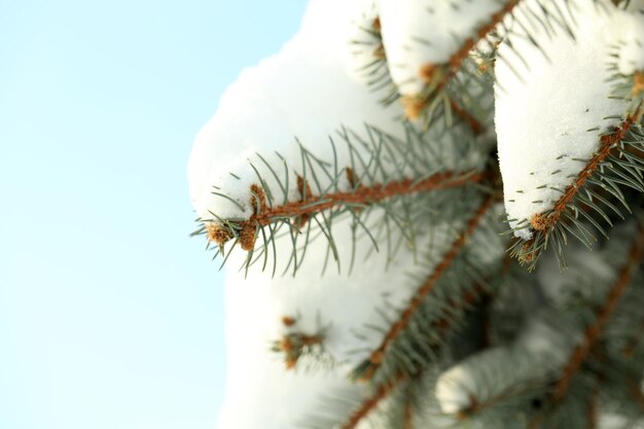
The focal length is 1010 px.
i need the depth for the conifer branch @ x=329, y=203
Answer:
Relative to the camera, the conifer branch @ x=329, y=203 sits at a depth of 47.4 cm.
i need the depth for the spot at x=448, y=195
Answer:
Relative to the camera, the spot at x=448, y=195 sits at a depth of 53.3 cm.
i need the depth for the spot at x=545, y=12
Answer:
Relative to the camera, the spot at x=545, y=12 sits at a depth of 41.8 cm.
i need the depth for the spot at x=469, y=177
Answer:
Relative to the camera, the spot at x=469, y=177 sits at a depth of 52.9 cm.
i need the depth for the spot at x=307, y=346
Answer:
Relative to the camera, the spot at x=307, y=346 sits at a depth of 54.1 cm.
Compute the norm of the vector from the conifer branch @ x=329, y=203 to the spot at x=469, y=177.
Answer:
In the real scene, the conifer branch @ x=329, y=203 and the spot at x=469, y=177 are separated by 9.3 cm, point to point.
